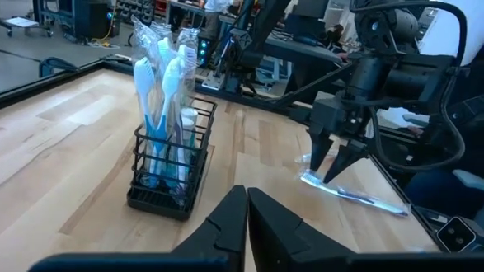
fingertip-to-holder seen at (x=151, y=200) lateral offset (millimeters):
95 left
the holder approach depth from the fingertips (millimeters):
180
